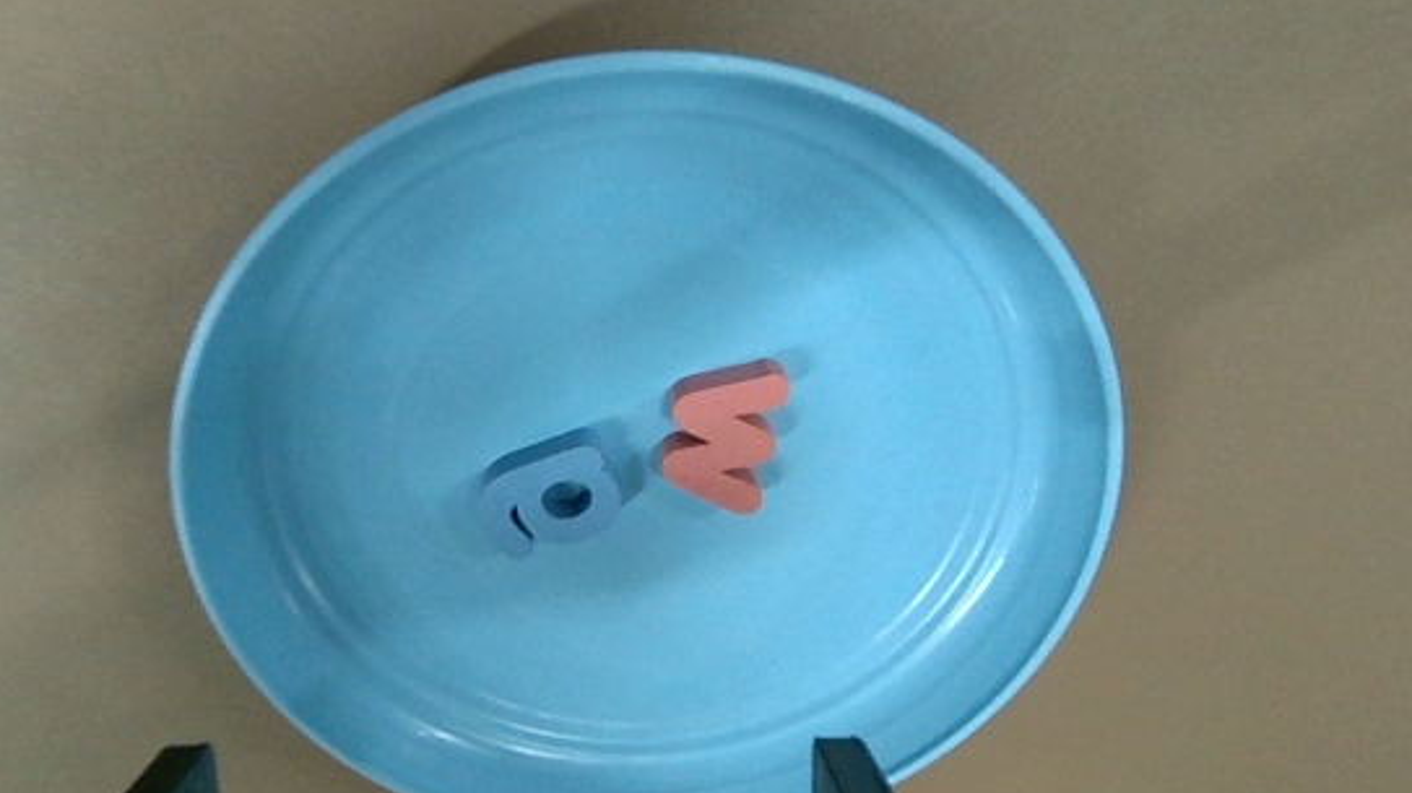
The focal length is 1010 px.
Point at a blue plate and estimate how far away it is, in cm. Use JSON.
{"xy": [643, 154], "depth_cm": 19.5}
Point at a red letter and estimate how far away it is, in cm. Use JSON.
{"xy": [724, 438], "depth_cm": 21.9}
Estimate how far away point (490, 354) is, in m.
0.22
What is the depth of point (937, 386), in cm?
21.7
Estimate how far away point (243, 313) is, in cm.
19.6
